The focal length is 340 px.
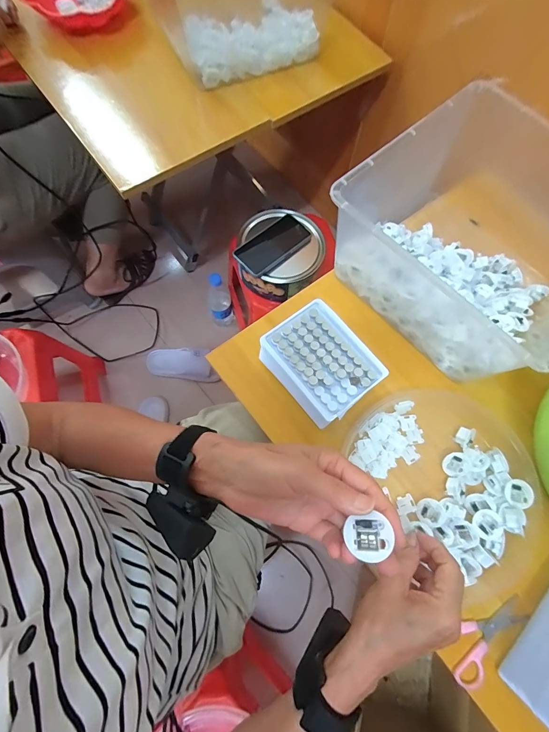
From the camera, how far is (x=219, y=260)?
1.089m

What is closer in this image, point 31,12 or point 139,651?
point 139,651

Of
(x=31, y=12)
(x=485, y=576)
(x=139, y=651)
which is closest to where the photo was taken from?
(x=139, y=651)

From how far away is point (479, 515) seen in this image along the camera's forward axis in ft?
1.228

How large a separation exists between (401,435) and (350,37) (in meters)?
0.735

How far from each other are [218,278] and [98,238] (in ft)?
0.999

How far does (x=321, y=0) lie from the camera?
0.732 metres

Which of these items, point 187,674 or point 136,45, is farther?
point 136,45

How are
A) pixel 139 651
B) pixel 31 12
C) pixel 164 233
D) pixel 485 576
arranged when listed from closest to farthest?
pixel 139 651 < pixel 485 576 < pixel 31 12 < pixel 164 233

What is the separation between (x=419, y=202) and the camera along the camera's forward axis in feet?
1.853

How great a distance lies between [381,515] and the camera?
0.720 ft

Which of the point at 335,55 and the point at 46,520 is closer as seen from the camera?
the point at 46,520

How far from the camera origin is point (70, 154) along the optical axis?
68.6cm

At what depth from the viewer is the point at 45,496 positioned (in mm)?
236

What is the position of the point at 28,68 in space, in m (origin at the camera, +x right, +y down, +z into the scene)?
(-0.415, -0.500, 0.617)

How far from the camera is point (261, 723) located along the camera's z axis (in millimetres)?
259

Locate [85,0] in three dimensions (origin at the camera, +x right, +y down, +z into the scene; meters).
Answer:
(-0.356, -0.688, 0.695)

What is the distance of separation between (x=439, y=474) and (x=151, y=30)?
895 millimetres

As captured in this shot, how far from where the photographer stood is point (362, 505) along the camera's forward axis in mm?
218

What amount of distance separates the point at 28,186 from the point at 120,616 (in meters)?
0.769

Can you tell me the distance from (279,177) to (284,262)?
532mm

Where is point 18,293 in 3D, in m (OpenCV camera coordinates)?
(-0.783, -0.214, 1.067)

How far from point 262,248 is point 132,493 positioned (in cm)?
71.0
